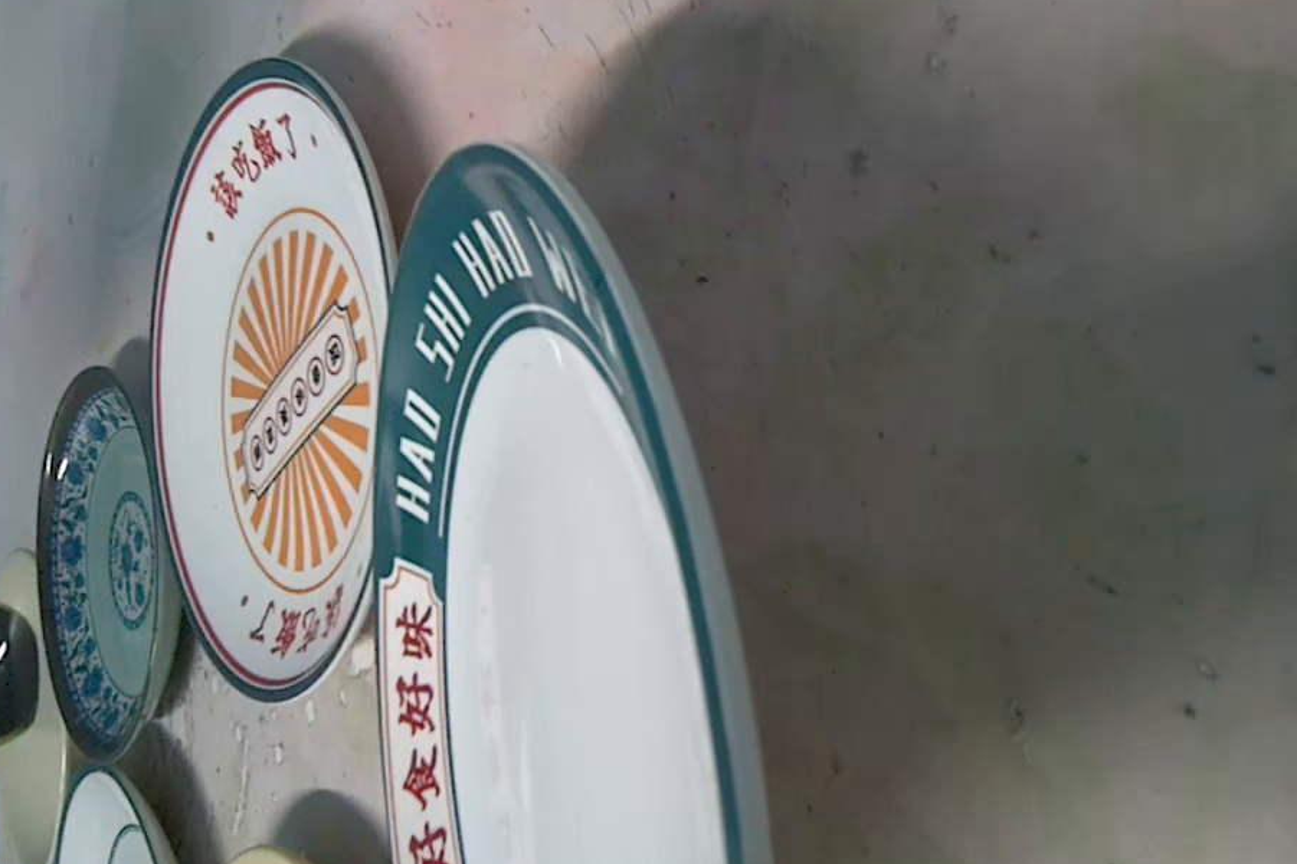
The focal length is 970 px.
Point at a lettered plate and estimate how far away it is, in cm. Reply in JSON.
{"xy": [277, 264], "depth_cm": 31.8}
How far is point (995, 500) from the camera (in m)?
0.153
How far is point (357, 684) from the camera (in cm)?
29.6
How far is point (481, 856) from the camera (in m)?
0.209
